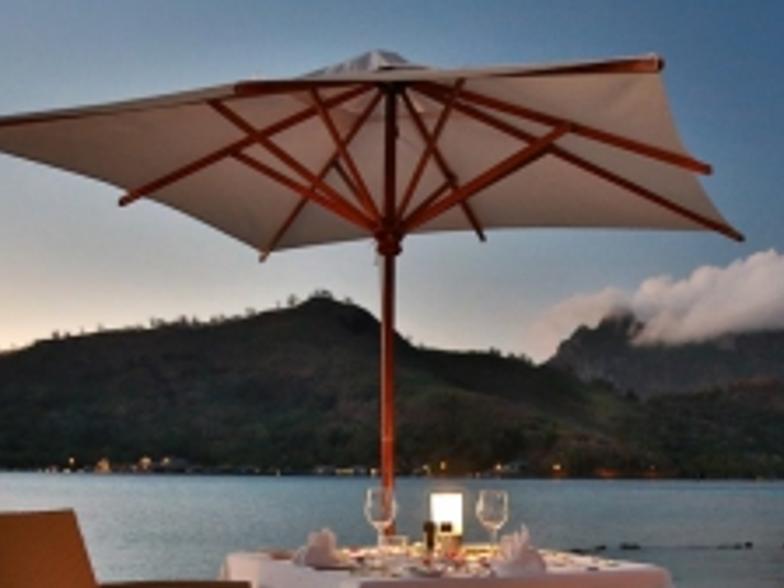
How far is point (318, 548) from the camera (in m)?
3.416
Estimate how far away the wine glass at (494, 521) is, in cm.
363.7
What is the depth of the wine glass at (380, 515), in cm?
388.3
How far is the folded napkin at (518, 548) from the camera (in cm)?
329.7
